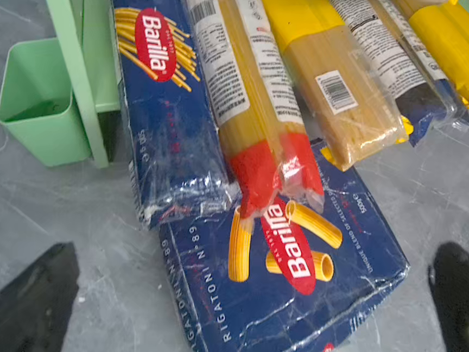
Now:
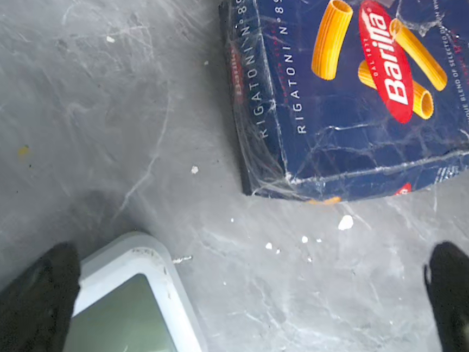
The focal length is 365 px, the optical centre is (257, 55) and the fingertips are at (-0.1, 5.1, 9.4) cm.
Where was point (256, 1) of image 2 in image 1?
[175, 242]
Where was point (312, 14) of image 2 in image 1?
[223, 228]
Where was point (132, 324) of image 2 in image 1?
out of view
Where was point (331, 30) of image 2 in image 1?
[240, 236]
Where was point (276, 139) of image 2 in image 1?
out of view
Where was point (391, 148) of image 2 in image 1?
[302, 322]
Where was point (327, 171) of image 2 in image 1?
out of view
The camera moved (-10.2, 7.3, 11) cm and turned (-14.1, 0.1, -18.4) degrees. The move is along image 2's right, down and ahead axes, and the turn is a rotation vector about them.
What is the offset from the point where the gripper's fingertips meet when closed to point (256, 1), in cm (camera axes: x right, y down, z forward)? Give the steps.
Same point in image 1: (175, 242)
Lens distortion: small
Corrected for the turn = (175, 242) rotated by (14.1, -0.1, 18.4) degrees = (144, 109)
Disparity in x = 144 - 256 = -112 px
Pixels from centre = 144 - 257 = -113 px
Depth = (focal length × move right - pixels from centre × move ahead) / disparity = (365 × (-10.2) - (-113) × 11) / (-112) = (-3723 - (-1243)) / (-112) = -2480 / (-112) = 22.1 cm
Right of the camera ≈ -0.1 cm
Down from the camera ≈ -3.1 cm
Offset = (right, down, depth) - fingertips = (-0.1, -3.1, 22.1) - (-0.1, 5.1, 9.4) = (0.0, -8.2, 12.7) cm
Would the fingertips close on that exact spot? no
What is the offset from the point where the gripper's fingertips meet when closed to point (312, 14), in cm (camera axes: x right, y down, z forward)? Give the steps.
Same point in image 1: (223, 228)
Lens distortion: small
Corrected for the turn = (223, 228) rotated by (14.1, -0.1, 18.4) degrees = (190, 111)
Disparity in x = 190 - 312 = -122 px
Pixels from centre = 190 - 257 = -67 px
Depth = (focal length × move right - pixels from centre × move ahead) / disparity = (365 × (-10.2) - (-67) × 11) / (-122) = (-3723 - (-737)) / (-122) = -2986 / (-122) = 24.5 cm
Right of the camera = (x - centre x) × depth / focal length = (312 - 257) × 24.5 / 365 = 3.7 cm
Down from the camera = (y - centre y) × depth / focal length = (14 - 55) × 24.5 / 365 = -2.8 cm
Offset = (right, down, depth) - fingertips = (3.7, -2.8, 24.5) - (-0.1, 5.1, 9.4) = (3.8, -7.9, 15.1) cm
Would the fingertips close on that exact spot? no
